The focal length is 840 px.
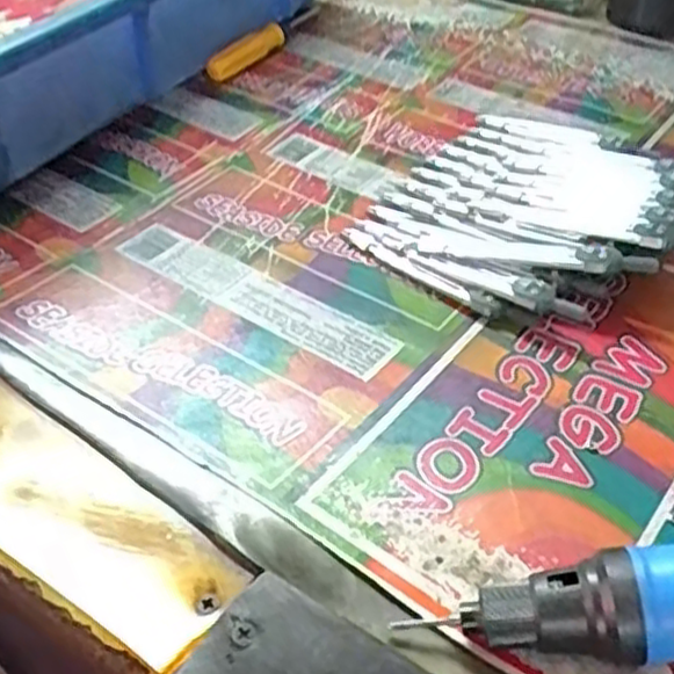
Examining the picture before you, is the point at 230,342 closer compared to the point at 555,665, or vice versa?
the point at 555,665

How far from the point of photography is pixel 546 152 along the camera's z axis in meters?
0.44

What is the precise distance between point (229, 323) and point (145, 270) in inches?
2.17

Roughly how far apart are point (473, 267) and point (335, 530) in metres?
0.15

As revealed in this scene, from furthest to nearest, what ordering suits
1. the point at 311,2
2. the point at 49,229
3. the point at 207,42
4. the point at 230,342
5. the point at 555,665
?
the point at 311,2 > the point at 207,42 > the point at 49,229 > the point at 230,342 > the point at 555,665

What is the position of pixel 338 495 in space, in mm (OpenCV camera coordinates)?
(0, 57, 301)

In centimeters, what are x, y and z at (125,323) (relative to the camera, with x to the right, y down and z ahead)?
(-9.3, -0.6, 37.1)

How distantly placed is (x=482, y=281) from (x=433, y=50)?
0.848ft

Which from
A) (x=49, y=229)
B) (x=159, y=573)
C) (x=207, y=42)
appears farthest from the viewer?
(x=207, y=42)

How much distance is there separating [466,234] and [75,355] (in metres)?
0.19

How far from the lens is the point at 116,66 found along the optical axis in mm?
470

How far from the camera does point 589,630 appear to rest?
9.59 inches

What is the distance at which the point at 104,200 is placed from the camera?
45.2cm

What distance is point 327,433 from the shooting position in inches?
12.77

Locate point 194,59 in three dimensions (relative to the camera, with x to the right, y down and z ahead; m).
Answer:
(-0.093, -0.180, 0.550)

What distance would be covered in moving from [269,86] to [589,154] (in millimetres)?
212

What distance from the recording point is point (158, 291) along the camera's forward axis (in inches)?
15.43

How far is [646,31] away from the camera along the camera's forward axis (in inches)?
23.16

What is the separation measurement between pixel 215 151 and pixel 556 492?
284mm

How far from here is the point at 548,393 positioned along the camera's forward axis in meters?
0.34

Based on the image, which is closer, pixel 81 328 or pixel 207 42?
pixel 81 328

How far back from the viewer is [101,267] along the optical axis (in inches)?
15.83

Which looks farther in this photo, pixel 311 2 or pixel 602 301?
pixel 311 2
